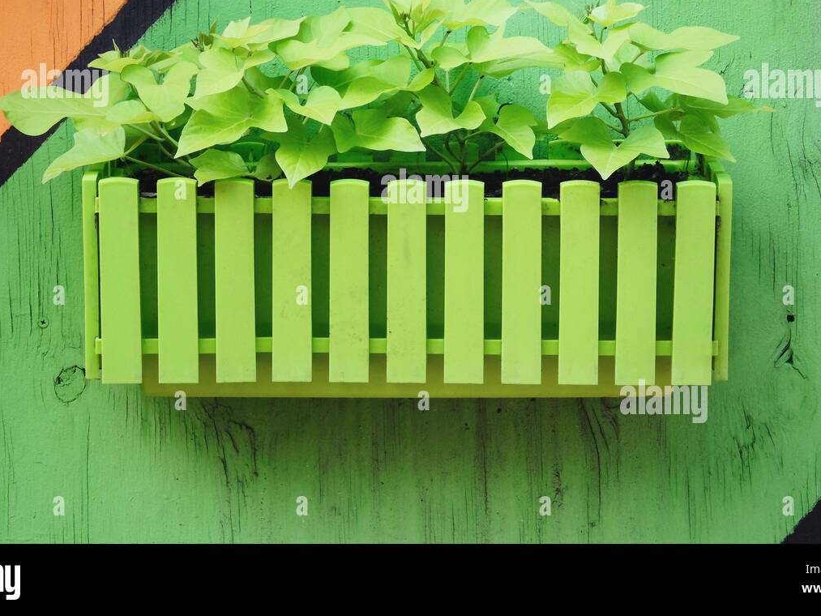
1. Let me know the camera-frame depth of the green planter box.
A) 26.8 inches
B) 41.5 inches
B
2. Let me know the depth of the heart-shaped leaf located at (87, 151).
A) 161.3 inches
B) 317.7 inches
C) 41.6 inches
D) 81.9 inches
C
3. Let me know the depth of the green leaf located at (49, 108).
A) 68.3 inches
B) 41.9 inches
B
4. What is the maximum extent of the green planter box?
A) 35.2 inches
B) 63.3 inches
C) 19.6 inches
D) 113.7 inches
C
